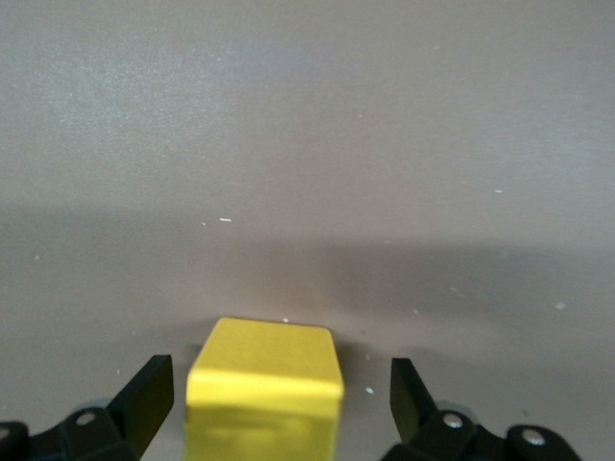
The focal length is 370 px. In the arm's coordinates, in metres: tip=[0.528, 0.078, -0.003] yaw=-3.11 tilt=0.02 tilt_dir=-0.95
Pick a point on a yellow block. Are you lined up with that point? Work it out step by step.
Yellow block: pixel (266, 384)
Spot straight below the gripper: (285, 367)
Gap right in the image: about -0.003 m
Gap up in the image: about 0.015 m, after correcting for the viewing angle (in raw pixels, the point is below the landing spot)
Image right, in the arm's axes = (cos(yaw), sin(yaw)) = (cos(-3.11), sin(-3.11)) = (-1.000, -0.032)
Image up, in the arm's axes = (-sin(yaw), cos(yaw)) = (0.032, -1.000)
Move = gap right * image right + gap up * image up = -0.003 * (-1.000, -0.032) + 0.015 * (0.032, -1.000) = (0.003, -0.015) m
New position = tip + move = (0.528, 0.078) + (0.003, -0.015) = (0.531, 0.063) m
Length of the move = sqrt(0.003^2 + (-0.015)^2) = 0.015 m
Lined up (within 0.02 m)? 0.015 < 0.02, so yes
